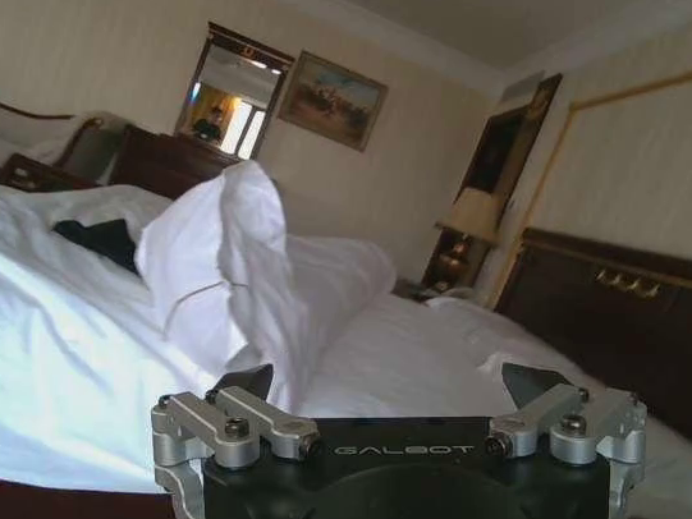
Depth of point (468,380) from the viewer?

1.542 m

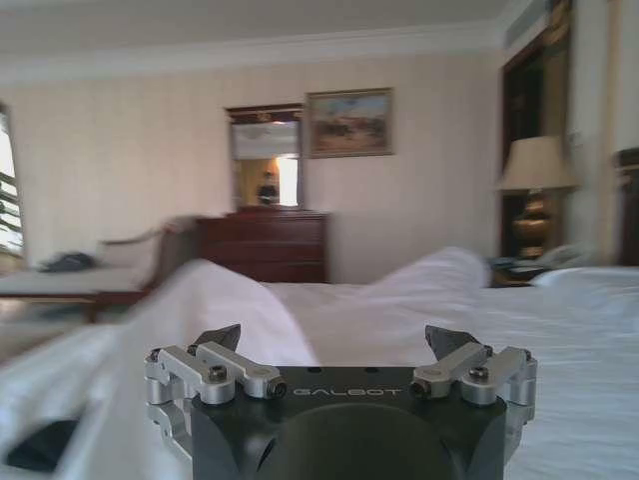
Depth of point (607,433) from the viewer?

0.714 m

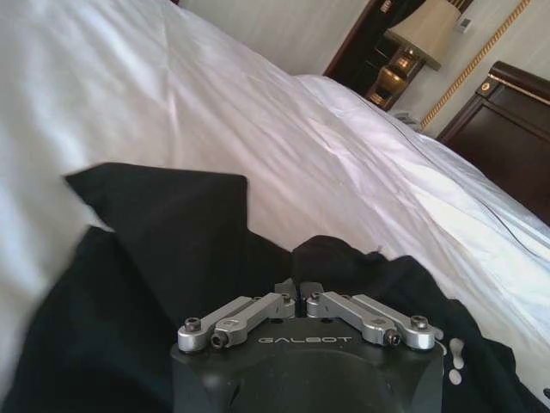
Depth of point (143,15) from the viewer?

0.712 m

